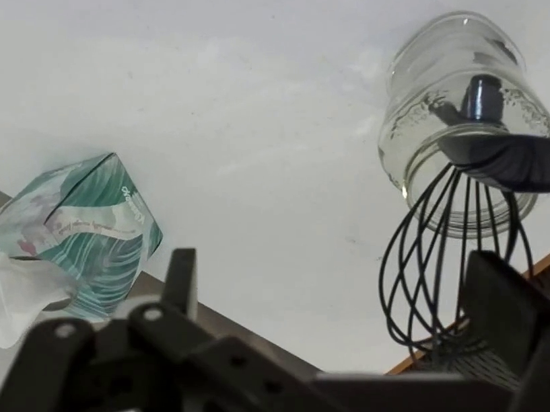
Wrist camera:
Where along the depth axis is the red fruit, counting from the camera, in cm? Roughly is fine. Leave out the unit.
no red fruit visible
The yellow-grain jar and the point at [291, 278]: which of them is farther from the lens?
not visible
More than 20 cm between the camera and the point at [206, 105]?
yes
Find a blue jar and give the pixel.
blue jar not visible
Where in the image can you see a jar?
[425, 119]
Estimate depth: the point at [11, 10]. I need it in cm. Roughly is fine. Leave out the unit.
45
